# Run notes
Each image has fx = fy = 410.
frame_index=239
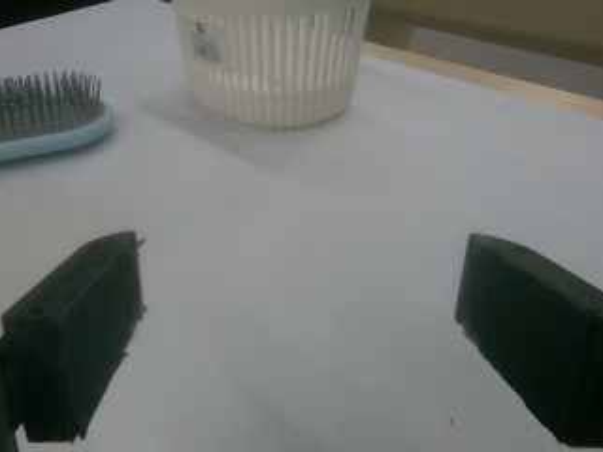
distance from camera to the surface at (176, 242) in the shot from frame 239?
8.8 inches
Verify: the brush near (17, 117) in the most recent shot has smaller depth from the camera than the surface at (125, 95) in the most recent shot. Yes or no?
yes
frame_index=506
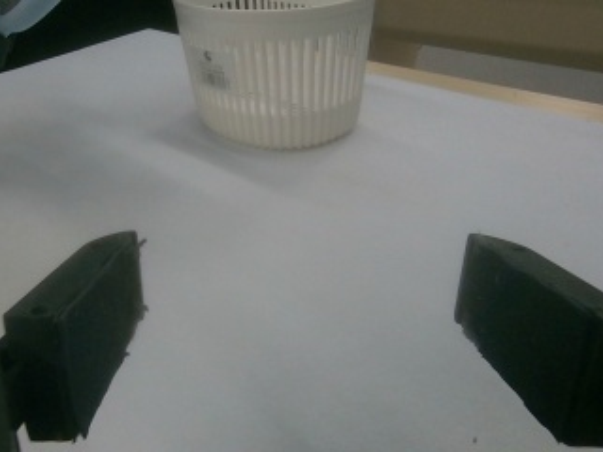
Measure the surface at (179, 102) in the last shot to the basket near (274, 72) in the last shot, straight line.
5.9 inches
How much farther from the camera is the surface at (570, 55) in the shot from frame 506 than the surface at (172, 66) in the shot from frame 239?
40.3 inches
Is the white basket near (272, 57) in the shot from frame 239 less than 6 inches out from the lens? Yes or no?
no
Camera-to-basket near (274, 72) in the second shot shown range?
11.1 inches
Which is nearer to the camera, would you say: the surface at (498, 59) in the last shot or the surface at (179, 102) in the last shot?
the surface at (179, 102) in the last shot
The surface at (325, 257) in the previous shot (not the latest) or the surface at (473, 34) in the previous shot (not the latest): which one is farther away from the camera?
the surface at (473, 34) in the previous shot (not the latest)
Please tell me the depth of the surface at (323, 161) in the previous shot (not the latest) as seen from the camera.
11.5 inches
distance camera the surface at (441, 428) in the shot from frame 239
6.5 inches
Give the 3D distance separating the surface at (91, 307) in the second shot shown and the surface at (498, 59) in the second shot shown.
68.8 inches
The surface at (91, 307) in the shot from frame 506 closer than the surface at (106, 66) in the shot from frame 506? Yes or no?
yes
